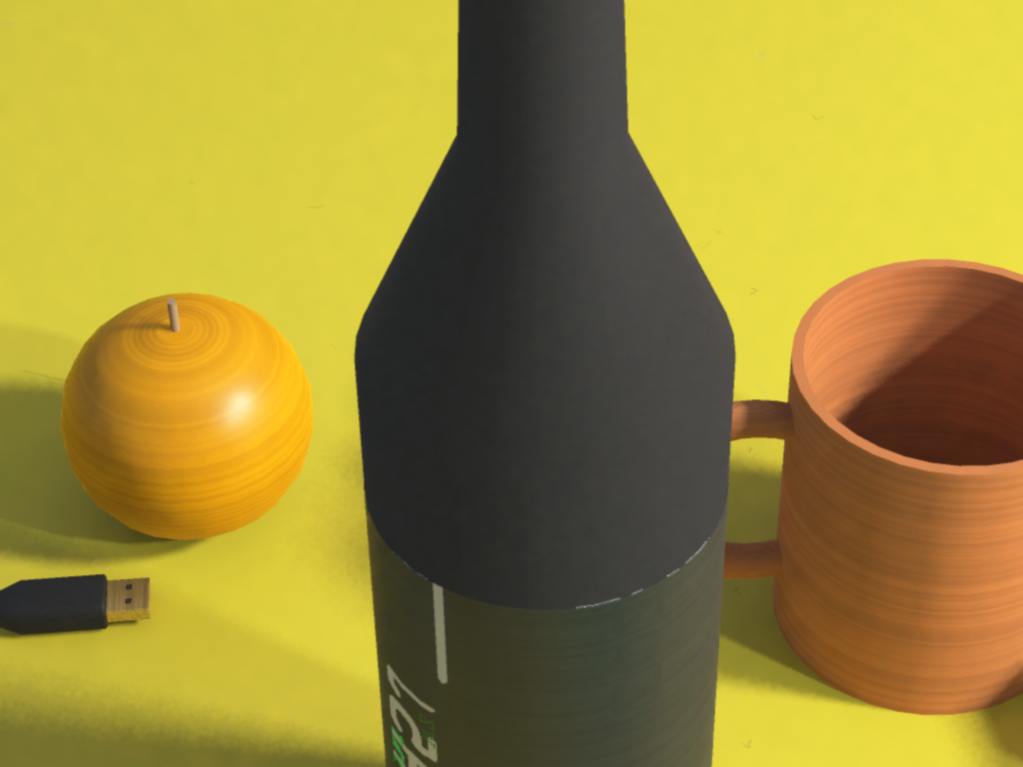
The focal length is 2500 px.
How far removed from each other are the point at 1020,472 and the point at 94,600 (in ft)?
0.83

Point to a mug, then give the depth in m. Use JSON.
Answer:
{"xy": [887, 526], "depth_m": 0.624}

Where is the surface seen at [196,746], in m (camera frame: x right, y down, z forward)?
(-0.084, 0.096, 0.663)

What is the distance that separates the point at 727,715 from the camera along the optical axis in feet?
2.19

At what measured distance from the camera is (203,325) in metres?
0.69

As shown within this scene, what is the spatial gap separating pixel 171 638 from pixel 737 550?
0.518ft

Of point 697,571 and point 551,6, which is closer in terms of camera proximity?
point 551,6

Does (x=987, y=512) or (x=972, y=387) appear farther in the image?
(x=972, y=387)

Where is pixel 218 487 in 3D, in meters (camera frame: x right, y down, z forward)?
(-0.080, 0.028, 0.682)

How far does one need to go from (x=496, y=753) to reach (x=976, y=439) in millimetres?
228

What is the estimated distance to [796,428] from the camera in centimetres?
63.8

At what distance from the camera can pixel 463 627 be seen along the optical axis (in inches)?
19.84

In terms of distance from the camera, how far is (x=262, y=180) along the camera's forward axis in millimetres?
843

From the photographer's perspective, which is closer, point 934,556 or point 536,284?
point 536,284

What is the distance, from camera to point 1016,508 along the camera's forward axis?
61.6 cm

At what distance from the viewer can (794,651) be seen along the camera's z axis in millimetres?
683

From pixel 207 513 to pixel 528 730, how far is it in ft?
0.63

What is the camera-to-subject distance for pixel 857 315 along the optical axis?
0.67 m
